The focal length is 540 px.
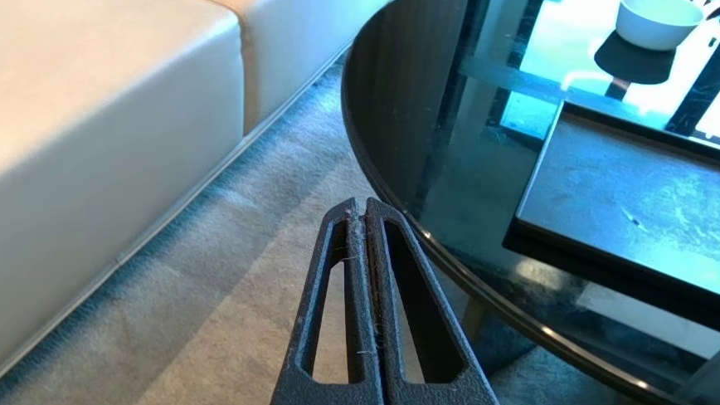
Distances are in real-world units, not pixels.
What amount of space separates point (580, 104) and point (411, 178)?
259 mm

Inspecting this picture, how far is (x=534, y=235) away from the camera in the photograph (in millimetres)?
546

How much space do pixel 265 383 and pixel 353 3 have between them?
97.0cm

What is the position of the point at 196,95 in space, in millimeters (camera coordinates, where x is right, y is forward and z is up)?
(-273, 901, 175)

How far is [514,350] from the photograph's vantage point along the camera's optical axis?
96.0 cm

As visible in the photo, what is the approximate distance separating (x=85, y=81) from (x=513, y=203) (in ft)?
1.833

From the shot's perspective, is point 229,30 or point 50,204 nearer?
point 50,204

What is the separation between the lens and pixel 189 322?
95.3 centimetres

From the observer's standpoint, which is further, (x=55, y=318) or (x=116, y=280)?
(x=116, y=280)

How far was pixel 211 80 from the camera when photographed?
926 mm

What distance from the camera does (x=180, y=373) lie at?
87.4cm

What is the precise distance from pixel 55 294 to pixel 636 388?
0.716 metres

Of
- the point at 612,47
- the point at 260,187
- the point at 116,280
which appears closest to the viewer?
the point at 612,47

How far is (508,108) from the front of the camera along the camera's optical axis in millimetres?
731

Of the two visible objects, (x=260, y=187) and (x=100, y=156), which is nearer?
(x=100, y=156)

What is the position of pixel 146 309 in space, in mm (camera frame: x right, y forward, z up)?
(-394, 962, -198)

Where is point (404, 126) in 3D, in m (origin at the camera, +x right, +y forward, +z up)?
(0.051, 0.677, 0.090)

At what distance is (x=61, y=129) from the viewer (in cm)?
64.0

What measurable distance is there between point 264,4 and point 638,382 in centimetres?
85.0

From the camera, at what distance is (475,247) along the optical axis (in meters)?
0.540

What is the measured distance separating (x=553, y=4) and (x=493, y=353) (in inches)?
23.73

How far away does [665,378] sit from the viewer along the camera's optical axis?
452mm

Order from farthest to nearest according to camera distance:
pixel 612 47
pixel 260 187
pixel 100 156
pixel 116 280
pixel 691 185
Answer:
pixel 260 187 → pixel 116 280 → pixel 612 47 → pixel 100 156 → pixel 691 185
